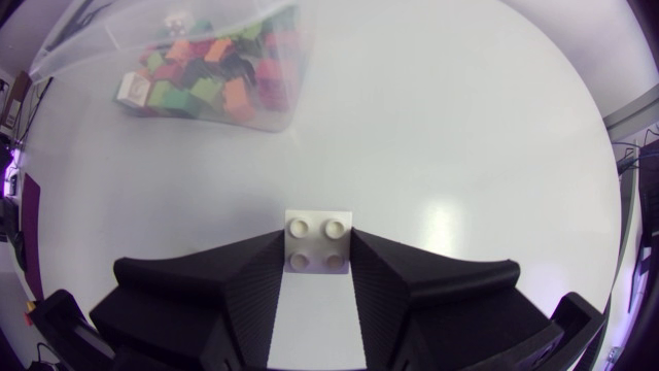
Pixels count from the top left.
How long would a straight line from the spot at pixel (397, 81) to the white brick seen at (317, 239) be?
20.3 cm
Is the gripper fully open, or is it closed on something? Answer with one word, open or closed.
Closed
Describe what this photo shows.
A view from a gripper looks down on a white, rounded tabletop. Near the middle of the photo, the tips of two black fingers meet a small white toy brick with four studs. A clear plastic container of colourful bricks sits towards the upper left.
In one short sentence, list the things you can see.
There are two black gripper fingers, toy bricks, a clear plastic container and a white table.
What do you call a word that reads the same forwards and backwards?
A palindrome
